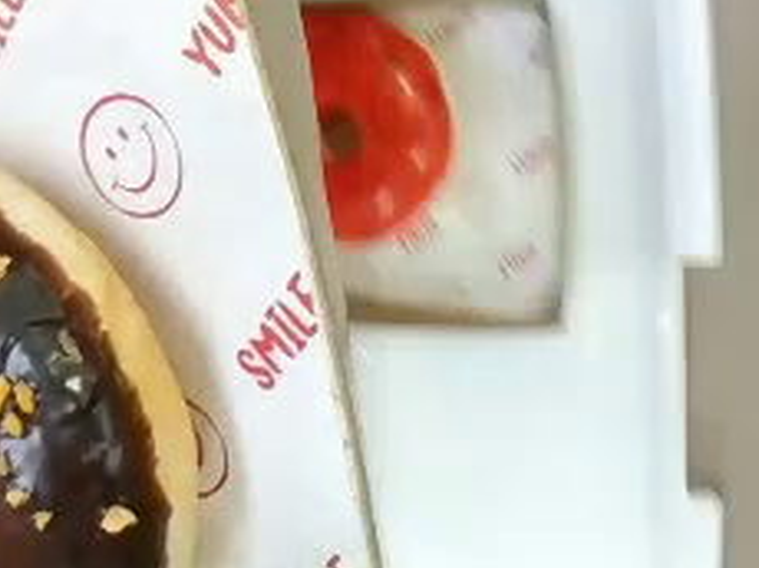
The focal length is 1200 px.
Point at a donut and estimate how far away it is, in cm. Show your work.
Position in the image: (384, 110)
Opposite edges: (369, 7), (399, 230)
Size in pixels = √((399 - 369)² + (230 - 7)²) = 225 px
Real size ≈ 8.8 cm
Distance from the camera = focal length · real size / size in pixels = 1200 · 8.8 / 225 = 46.9 cm
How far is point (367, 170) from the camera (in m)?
0.464
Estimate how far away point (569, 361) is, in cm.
49.5
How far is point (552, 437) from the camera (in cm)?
50.8
